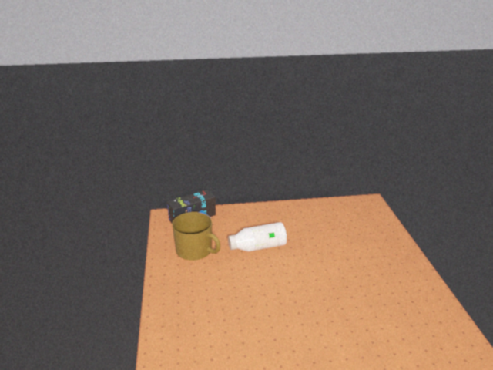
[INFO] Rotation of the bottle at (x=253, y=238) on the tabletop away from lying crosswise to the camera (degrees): 17
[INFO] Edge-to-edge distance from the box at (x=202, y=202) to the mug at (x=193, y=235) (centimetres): 4.9
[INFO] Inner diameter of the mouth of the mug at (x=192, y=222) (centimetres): 8.2
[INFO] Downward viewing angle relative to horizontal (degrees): 30
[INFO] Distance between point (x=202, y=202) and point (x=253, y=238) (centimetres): 17.6
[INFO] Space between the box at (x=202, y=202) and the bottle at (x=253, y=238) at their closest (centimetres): 12.7
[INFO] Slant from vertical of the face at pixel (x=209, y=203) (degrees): 0
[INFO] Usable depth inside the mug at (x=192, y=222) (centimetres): 6.3
